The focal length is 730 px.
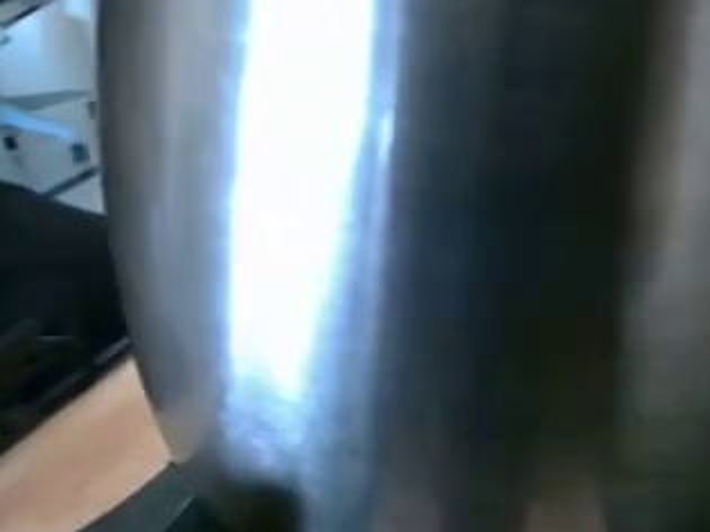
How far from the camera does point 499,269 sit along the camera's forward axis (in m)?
0.05

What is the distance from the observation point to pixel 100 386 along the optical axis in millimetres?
311

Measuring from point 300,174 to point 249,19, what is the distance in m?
0.01

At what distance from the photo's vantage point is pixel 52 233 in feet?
1.80

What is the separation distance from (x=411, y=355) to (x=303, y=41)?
22 millimetres

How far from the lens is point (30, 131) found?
72.74 inches

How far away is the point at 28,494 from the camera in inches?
10.40

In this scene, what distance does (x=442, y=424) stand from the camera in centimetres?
5.2

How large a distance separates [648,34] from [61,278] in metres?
0.52

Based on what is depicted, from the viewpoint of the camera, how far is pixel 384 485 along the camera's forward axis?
5.5 cm

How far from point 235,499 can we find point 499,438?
26 millimetres

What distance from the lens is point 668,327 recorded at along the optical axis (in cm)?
5.0

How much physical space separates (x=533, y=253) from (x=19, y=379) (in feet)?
0.94

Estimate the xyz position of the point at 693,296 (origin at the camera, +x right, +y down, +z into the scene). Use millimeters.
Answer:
(23, 2, 50)

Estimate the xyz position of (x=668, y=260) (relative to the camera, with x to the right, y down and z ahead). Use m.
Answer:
(0.021, 0.000, 0.048)

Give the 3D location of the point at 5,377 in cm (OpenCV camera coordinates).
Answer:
(-13.7, 4.4, 28.6)

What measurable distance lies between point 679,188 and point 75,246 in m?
0.54

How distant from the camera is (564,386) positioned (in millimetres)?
51
